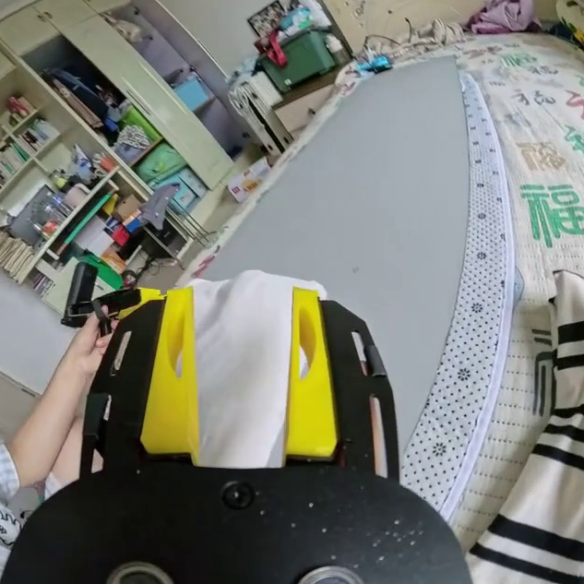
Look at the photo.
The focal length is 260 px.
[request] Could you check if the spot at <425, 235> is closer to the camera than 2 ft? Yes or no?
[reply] Yes.
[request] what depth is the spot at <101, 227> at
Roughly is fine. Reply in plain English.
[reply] The distance from the camera to the spot at <101, 227> is 6 ft.
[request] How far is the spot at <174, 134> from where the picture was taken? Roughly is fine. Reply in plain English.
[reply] From where the picture was taken, the spot at <174, 134> is about 6 ft away.
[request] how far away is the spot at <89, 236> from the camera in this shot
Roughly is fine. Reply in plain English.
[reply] The camera depth at the spot at <89, 236> is 5 ft.
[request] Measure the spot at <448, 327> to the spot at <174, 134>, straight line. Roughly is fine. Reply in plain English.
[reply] Taking depth into account, the spot at <448, 327> and the spot at <174, 134> are 7 ft apart.
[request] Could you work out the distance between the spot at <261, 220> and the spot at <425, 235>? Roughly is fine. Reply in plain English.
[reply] distance from the spot at <261, 220> to the spot at <425, 235> is roughly 1 ft
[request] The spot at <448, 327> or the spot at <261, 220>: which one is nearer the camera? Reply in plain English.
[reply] Comparing how far the spot at <448, 327> and the spot at <261, 220> are from the camera, the nearer is the spot at <448, 327>.
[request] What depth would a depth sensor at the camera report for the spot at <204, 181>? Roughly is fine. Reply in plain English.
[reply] Judging by eye, the spot at <204, 181> is 7 ft from the camera.
